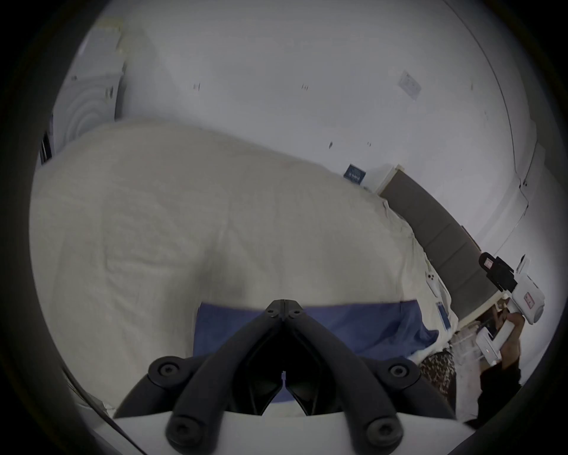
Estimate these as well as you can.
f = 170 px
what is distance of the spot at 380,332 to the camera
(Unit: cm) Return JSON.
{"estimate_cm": 30}
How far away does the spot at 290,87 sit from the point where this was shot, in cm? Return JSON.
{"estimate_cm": 78}
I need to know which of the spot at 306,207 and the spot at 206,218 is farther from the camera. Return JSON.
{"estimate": "spot at 306,207"}
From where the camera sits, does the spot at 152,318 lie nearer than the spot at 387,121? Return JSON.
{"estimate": true}
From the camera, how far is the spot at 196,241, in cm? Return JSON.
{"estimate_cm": 30}
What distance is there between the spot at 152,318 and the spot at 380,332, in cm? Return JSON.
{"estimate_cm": 45}
